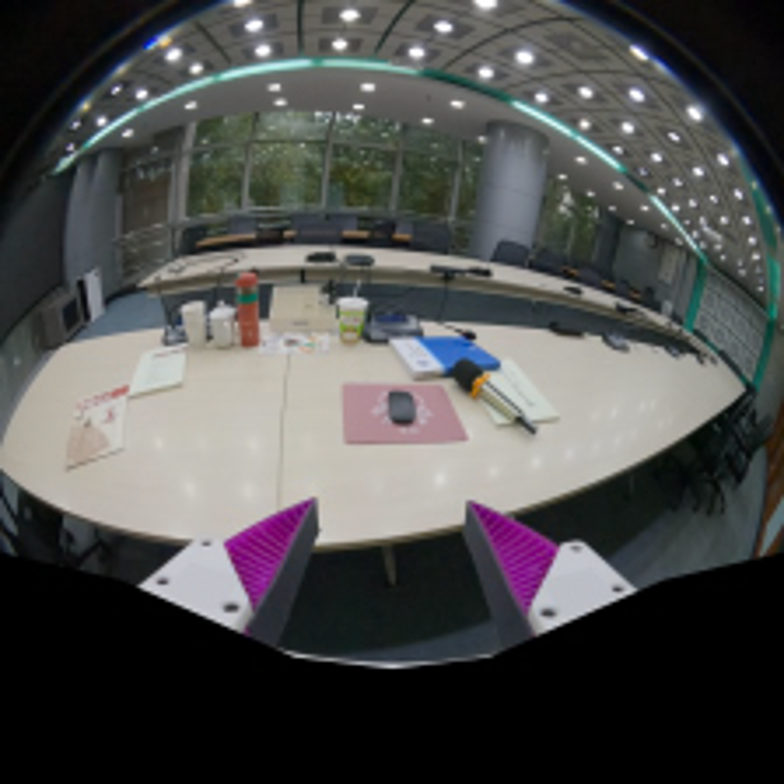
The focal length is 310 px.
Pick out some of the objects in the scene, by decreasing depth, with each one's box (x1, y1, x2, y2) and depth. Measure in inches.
black conference phone: [602, 332, 630, 354], 53.3 in
black conference phone: [364, 308, 424, 343], 39.3 in
blue folder: [420, 336, 500, 374], 36.0 in
white notebook: [483, 360, 560, 424], 34.3 in
green and white cup: [336, 298, 368, 343], 33.5 in
red thermos bottle: [234, 273, 259, 346], 30.7 in
white bottle: [210, 301, 234, 350], 30.3 in
black and orange microphone: [452, 360, 536, 434], 29.6 in
white notebook: [130, 343, 186, 396], 26.9 in
black computer mouse: [388, 392, 416, 424], 26.7 in
red mouse pad: [343, 385, 469, 444], 25.5 in

